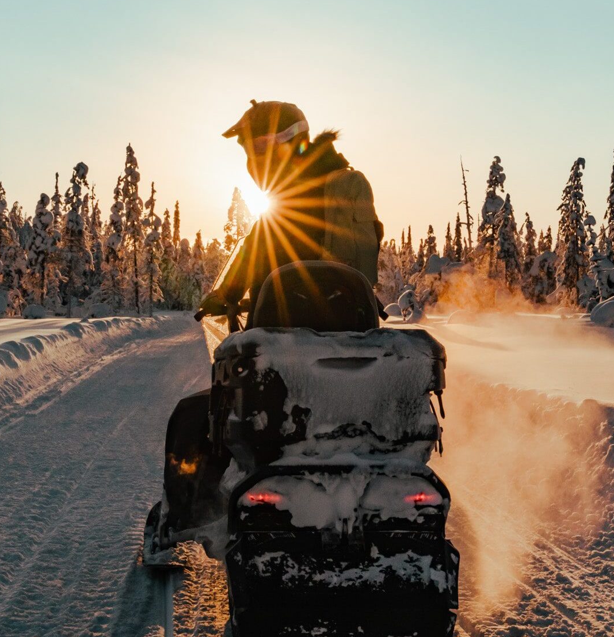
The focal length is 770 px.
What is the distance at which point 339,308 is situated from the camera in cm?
354

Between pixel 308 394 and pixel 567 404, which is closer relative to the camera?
pixel 308 394

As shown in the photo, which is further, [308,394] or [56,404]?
[56,404]

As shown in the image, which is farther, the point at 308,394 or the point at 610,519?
the point at 610,519

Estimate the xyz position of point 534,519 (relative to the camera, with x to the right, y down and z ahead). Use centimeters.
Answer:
(169, 150, 576)

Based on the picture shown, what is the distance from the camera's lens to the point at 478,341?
20.4 meters

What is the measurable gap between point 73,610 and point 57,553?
0.92 m

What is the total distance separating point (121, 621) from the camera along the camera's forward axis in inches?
150

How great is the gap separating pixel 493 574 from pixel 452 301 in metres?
43.6

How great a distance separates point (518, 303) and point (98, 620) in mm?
46237

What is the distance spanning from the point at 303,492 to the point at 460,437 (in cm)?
624

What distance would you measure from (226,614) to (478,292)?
3982cm

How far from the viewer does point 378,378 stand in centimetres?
297

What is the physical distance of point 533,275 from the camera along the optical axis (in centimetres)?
6548

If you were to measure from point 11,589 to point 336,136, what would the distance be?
10.5 feet

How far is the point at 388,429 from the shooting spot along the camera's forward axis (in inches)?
117

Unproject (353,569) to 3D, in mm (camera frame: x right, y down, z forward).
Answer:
(167, 908, 2774)

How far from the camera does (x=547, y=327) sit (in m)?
25.0

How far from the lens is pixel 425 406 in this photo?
3.00 meters

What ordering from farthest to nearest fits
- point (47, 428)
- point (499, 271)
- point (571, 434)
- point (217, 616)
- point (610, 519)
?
point (499, 271) > point (47, 428) > point (571, 434) > point (610, 519) > point (217, 616)

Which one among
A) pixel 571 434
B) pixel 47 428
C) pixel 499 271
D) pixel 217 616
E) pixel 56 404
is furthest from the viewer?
pixel 499 271

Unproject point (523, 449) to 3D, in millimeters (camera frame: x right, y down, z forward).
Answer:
(2006, 1211, 7192)

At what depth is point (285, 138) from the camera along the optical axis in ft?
15.1
